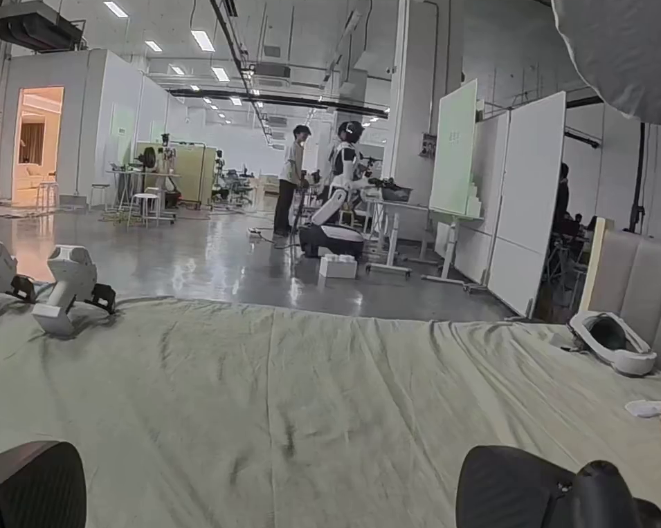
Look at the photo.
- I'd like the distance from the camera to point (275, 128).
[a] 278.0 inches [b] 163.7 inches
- a
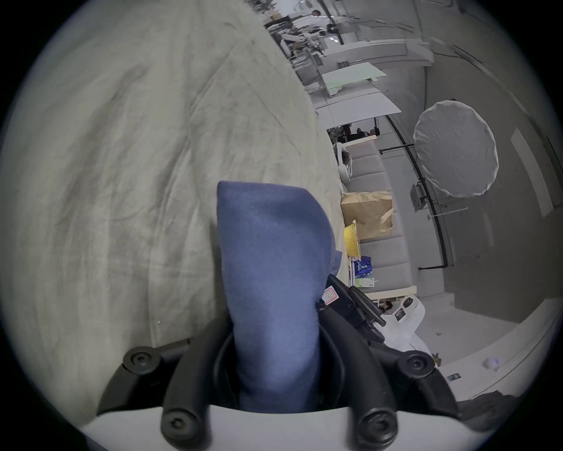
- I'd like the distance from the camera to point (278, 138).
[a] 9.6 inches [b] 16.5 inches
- a
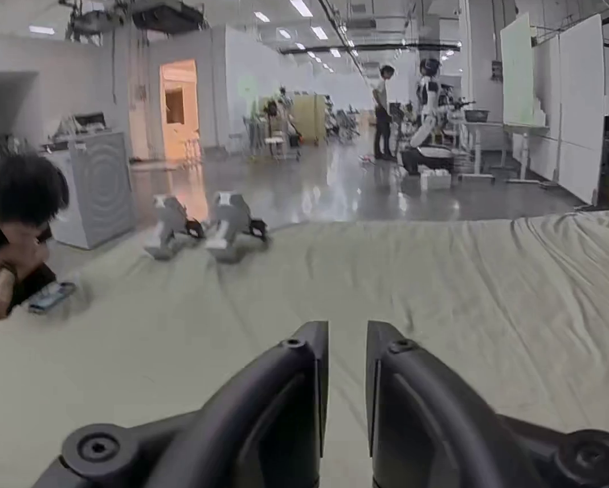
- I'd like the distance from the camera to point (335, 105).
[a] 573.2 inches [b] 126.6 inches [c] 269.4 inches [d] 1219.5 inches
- c
